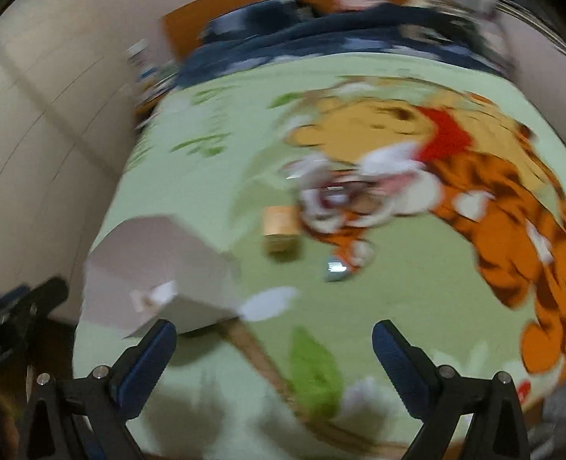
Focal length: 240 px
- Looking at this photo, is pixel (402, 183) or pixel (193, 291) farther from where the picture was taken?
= pixel (402, 183)
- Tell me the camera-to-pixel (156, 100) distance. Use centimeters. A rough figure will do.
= 127
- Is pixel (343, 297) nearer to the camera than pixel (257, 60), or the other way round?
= pixel (343, 297)
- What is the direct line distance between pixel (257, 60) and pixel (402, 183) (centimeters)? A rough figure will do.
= 89
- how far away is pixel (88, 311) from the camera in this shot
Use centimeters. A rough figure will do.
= 25
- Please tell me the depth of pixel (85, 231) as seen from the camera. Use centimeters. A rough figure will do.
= 95
